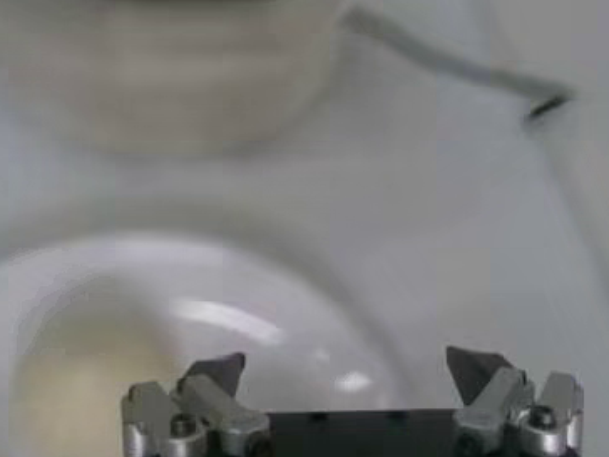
The spot at pixel (542, 285) lies at roughly 39.6 centimetres from the camera.
The extra depth of the spot at pixel (15, 124) over the spot at pixel (161, 2) is 13.4 centimetres.
The spot at pixel (15, 124) and the spot at pixel (76, 226) are 8.9 centimetres apart.
Measured in 3D, the distance from the spot at pixel (161, 2) to the spot at pixel (542, 285) is 31.4 centimetres.
The distance between the lens and the spot at pixel (444, 280) is 38.3 centimetres.
The distance between the camera and the spot at pixel (298, 349) comes out to 33.1 centimetres.
